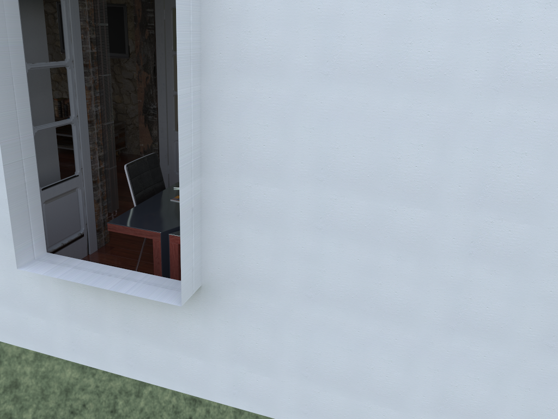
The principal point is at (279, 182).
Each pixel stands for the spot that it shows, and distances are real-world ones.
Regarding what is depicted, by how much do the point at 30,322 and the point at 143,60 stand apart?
3.33 meters

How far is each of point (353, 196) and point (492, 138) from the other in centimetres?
59

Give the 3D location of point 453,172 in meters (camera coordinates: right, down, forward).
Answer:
(0.69, -0.04, 1.90)

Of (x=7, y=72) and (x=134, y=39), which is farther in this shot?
(x=134, y=39)

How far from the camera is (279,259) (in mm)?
2248

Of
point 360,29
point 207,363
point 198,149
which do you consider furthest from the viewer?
point 207,363

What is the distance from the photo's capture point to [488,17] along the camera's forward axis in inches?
67.3

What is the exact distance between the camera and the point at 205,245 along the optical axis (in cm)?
235

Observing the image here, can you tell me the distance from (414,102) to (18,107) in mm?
1868

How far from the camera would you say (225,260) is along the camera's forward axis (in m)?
2.34

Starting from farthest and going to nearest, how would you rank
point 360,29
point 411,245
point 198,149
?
point 198,149
point 411,245
point 360,29

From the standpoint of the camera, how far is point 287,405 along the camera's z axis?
8.12 feet

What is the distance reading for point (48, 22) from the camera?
704 cm

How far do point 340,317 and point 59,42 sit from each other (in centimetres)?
655

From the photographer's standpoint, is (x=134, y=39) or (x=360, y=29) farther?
(x=134, y=39)

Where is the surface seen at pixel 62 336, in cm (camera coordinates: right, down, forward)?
(-127, 91, 284)

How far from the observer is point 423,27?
1.78 m

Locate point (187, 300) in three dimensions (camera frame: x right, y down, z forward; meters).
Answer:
(-0.47, 0.61, 2.48)

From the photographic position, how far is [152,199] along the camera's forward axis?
11.8 ft

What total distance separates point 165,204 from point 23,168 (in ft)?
3.93

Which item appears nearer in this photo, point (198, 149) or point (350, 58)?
point (350, 58)

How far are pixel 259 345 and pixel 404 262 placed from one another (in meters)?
0.87

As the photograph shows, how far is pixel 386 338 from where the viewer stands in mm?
2194
